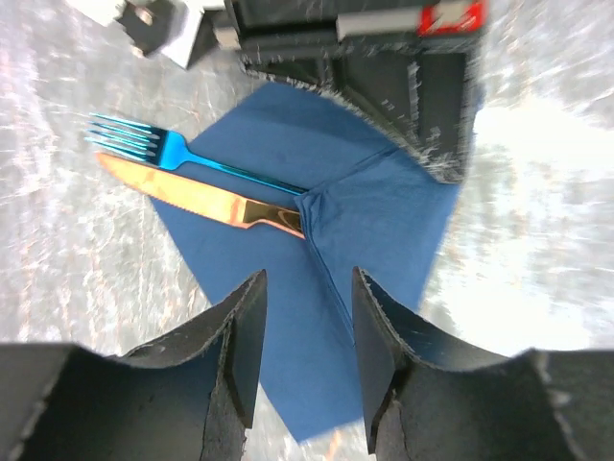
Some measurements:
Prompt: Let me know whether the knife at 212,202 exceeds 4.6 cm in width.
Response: no

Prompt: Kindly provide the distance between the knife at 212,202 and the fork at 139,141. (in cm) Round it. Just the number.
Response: 7

